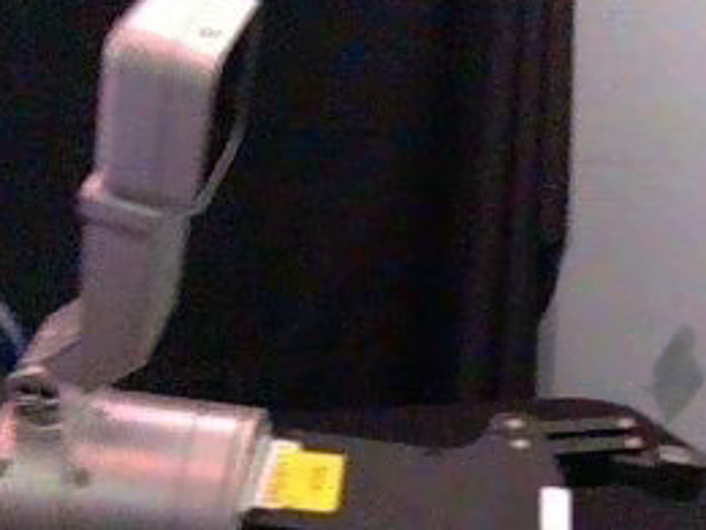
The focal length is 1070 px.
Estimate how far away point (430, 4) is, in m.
0.933
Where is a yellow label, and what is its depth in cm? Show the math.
Location: (305, 479)
Endpoints: (267, 474), (342, 485)
Span in the image = √((342 − 267)² + (485 − 474)²) = 76 px
Physical span ≈ 2.3 cm
Distance from the camera = focal length × physical span / span in the image = 1070 × 2.3 / 76 = 32.4 cm
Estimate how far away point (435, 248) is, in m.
1.003
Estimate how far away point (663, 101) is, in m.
0.792
